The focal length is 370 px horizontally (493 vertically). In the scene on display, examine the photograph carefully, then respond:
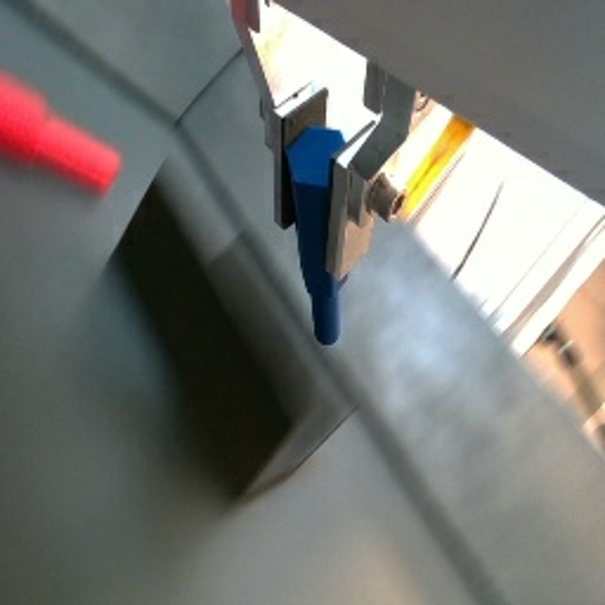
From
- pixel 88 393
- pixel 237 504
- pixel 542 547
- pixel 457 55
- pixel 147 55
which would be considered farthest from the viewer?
pixel 147 55

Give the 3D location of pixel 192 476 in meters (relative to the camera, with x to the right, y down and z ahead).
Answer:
(-0.041, 0.051, 0.147)

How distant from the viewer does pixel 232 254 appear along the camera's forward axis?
255mm

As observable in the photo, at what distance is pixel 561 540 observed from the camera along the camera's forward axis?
334mm

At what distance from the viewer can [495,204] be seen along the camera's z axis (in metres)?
0.52

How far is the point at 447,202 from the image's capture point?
549 mm

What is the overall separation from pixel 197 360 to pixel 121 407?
0.04 m

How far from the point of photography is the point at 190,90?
1.712ft

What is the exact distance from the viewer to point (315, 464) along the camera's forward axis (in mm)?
230

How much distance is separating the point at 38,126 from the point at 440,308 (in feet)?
1.29

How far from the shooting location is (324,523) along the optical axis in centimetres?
19.7

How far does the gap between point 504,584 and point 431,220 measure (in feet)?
1.20

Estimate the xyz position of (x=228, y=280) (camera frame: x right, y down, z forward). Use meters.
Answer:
(-0.029, -0.008, 0.162)

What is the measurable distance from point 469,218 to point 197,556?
1.727 ft

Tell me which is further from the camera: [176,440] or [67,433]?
[176,440]

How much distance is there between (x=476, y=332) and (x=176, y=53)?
18.28 inches

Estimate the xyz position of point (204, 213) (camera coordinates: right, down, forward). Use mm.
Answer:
(-92, -69, 375)

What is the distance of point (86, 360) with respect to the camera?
142 millimetres

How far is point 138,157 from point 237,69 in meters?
0.32

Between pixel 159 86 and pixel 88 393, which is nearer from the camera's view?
pixel 88 393

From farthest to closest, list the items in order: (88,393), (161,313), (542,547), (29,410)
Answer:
(542,547) → (161,313) → (88,393) → (29,410)

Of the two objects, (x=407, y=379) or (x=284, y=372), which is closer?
(x=284, y=372)

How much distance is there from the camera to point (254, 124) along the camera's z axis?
53.3 cm
